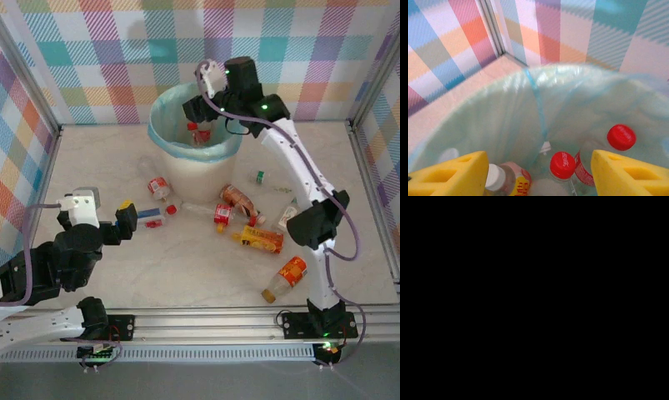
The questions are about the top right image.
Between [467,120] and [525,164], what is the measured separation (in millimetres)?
160

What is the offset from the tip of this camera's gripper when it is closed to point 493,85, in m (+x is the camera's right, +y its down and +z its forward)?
(-0.053, -0.051, 0.100)

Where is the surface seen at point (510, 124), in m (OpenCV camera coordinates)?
(-0.038, 0.039, 0.237)

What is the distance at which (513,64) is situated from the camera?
2.183ft

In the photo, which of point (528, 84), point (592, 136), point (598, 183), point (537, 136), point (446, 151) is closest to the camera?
point (598, 183)

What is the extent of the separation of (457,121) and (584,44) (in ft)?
1.096

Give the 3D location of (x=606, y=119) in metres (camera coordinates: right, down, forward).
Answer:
(0.095, 0.028, 0.217)

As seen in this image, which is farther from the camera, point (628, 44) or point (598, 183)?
point (628, 44)

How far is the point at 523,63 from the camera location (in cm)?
68.0

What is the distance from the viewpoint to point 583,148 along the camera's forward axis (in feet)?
0.840

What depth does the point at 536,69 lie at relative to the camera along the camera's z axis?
7.85 inches

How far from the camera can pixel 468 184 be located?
69mm

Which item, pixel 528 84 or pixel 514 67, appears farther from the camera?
pixel 514 67

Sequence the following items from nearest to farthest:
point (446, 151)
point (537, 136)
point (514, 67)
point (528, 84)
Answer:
point (446, 151) < point (528, 84) < point (537, 136) < point (514, 67)

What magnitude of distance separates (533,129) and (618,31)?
248mm

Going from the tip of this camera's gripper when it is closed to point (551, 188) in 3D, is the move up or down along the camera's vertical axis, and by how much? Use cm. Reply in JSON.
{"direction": "down", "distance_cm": 8.7}

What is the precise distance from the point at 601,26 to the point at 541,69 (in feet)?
0.701

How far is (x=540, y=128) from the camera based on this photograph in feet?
0.845

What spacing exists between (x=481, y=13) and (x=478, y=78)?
0.247 m

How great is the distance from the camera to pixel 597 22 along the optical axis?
329mm

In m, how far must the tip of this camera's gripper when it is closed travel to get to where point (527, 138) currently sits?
0.176

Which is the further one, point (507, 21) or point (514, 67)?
point (514, 67)

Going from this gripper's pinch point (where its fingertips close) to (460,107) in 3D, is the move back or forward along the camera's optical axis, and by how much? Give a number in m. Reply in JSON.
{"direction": "forward", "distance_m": 0.084}

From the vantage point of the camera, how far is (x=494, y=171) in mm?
214

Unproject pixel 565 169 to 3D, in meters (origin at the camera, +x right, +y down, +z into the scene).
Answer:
(0.034, 0.082, 0.186)

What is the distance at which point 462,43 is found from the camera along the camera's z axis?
0.615 meters

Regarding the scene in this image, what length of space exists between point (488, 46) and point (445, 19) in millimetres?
201
